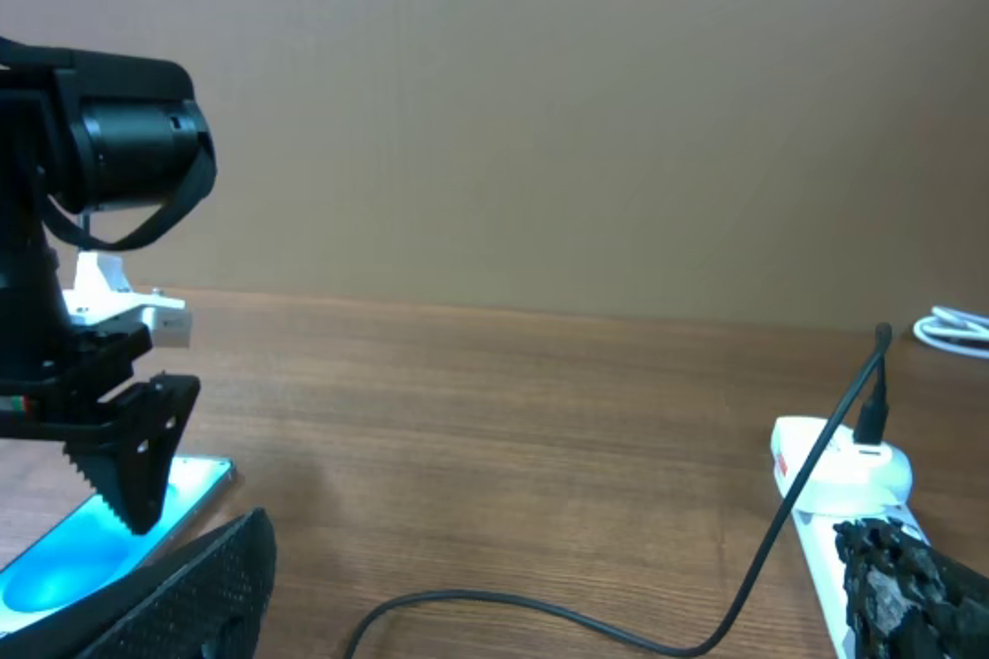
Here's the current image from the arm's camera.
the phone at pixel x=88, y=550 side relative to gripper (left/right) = Left
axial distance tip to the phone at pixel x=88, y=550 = 0.165 metres
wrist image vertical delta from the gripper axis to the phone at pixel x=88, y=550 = Down by 0.170 metres
